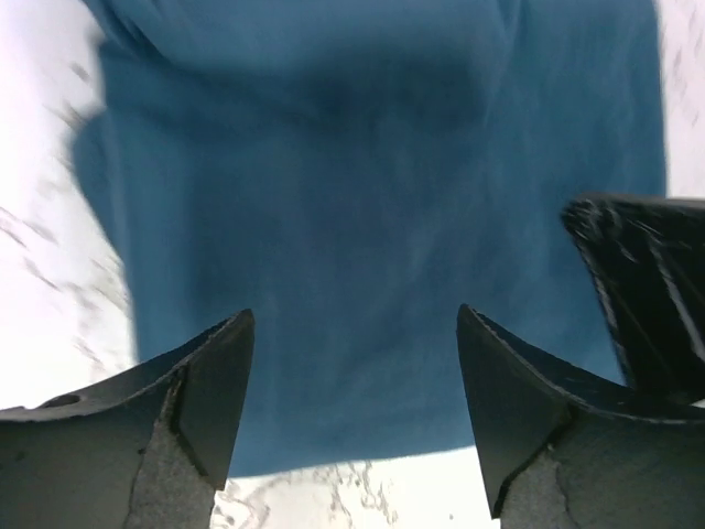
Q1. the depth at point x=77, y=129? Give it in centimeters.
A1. about 18.5cm

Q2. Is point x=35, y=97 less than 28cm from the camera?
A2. yep

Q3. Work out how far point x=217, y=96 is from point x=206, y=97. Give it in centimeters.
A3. about 0.4cm

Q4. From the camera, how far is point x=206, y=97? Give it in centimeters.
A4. about 17.6cm

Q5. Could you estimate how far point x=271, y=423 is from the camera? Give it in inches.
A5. about 8.0in

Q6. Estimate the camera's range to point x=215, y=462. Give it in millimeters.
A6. about 108mm

